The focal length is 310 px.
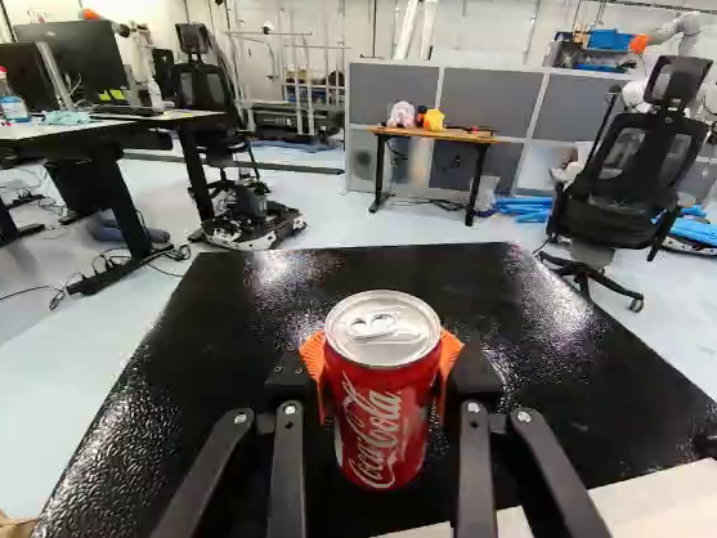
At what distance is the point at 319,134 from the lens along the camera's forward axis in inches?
219.06

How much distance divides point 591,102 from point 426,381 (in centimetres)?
329.3

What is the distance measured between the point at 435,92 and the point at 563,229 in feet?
5.775

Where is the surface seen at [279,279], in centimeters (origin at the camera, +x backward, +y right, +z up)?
(-37.0, -9.2, -1.3)

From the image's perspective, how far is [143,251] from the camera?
1.897m

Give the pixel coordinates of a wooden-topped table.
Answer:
(458, 135)

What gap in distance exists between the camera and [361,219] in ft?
8.880

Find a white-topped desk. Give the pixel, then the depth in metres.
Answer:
(193, 120), 1.753 metres

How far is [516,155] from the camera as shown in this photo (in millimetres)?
2754

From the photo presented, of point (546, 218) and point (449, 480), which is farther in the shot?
point (546, 218)

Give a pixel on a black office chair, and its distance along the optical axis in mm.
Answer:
(626, 174), 1347 mm

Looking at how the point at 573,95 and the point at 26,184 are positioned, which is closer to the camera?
the point at 573,95

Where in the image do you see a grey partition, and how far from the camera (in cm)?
(482, 90), 258.8 cm

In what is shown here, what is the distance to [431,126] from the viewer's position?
2477 millimetres

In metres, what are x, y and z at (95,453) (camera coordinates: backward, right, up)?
(-0.195, -0.164, -0.116)

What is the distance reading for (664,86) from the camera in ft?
3.773

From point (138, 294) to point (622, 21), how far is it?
8889 mm

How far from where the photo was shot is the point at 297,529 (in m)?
0.083

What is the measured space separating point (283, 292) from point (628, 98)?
97.88 inches

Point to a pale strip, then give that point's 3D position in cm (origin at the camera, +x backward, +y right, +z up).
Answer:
(651,523), at (-15.1, 16.6, -14.4)

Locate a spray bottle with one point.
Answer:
[8, 98]

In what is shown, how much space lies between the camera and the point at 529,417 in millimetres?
114

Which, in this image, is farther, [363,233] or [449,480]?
[363,233]
